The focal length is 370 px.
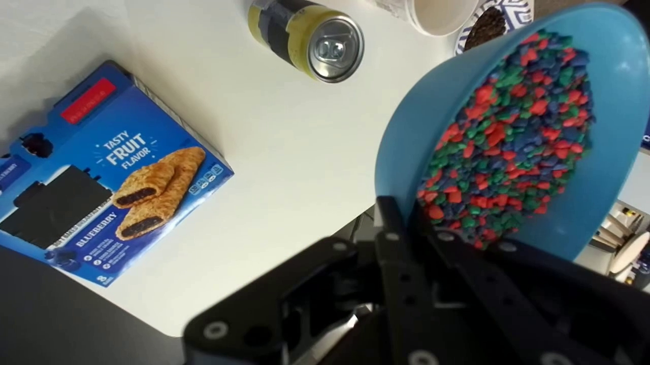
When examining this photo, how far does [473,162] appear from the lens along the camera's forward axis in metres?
0.196

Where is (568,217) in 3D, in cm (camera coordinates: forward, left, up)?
(21.7, -14.0, -1.9)

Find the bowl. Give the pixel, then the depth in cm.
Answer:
(421, 116), 15.2 cm

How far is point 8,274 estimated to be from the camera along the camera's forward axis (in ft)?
1.340

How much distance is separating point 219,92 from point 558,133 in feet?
1.106

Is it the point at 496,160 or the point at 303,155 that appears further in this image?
the point at 303,155

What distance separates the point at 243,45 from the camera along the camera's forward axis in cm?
40.4

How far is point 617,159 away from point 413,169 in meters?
0.135

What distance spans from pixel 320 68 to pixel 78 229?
291 mm

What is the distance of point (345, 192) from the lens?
23.45 inches

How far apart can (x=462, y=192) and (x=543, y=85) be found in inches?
2.57

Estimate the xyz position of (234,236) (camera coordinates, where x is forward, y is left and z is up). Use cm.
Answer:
(52.9, 13.3, -7.4)

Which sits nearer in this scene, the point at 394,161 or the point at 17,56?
the point at 394,161

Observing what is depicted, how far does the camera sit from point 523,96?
0.187 m

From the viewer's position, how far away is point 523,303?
8.8 centimetres

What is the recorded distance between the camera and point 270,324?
0.289 feet

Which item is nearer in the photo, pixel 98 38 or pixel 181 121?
pixel 98 38

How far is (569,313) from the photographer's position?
0.103 meters
